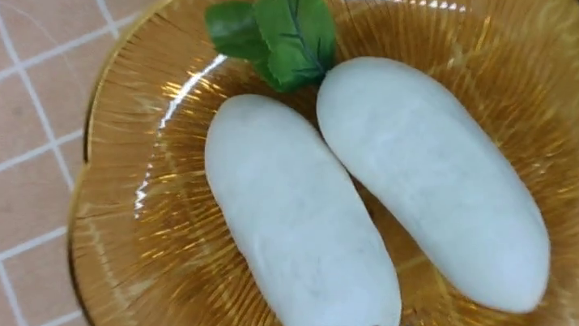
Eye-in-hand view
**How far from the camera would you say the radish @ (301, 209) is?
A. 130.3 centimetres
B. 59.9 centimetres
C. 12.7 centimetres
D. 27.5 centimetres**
D

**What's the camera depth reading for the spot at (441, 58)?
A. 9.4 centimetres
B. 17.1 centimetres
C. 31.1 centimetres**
C

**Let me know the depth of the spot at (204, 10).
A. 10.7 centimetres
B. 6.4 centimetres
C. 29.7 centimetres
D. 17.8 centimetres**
C

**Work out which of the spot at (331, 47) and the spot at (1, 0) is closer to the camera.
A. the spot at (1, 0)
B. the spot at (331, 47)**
B

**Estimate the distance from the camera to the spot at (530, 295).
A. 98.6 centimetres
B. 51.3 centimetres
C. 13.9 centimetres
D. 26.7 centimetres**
D

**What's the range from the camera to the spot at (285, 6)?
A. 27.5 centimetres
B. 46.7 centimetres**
A

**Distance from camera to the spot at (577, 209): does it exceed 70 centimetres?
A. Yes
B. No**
B

